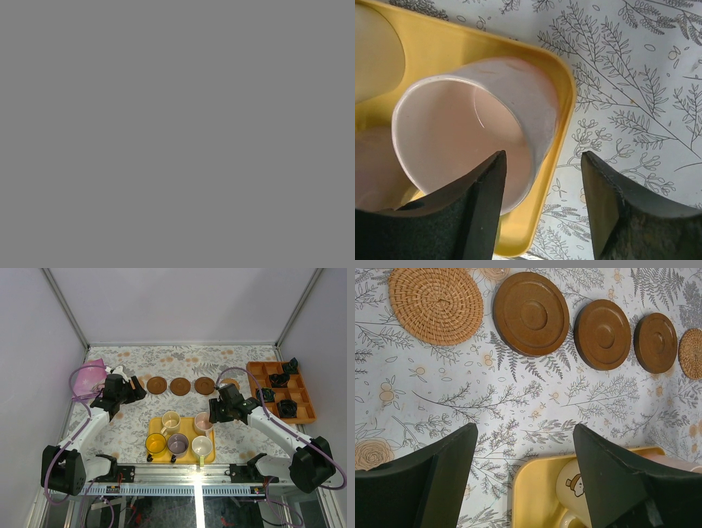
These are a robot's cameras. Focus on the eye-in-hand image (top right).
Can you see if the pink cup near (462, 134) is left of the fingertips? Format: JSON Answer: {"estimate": true}
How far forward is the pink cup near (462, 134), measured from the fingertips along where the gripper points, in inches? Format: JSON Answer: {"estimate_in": 1.6}
